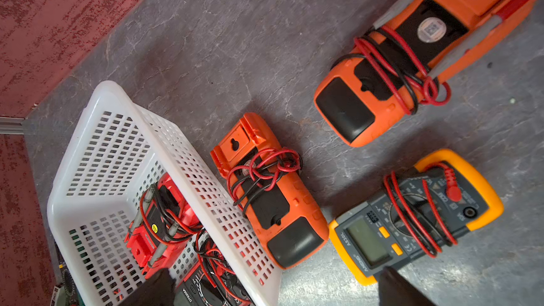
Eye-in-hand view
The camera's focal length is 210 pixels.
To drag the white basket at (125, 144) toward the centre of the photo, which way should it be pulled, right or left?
right
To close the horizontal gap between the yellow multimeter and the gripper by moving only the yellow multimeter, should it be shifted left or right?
left
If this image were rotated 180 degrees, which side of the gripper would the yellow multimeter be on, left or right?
left
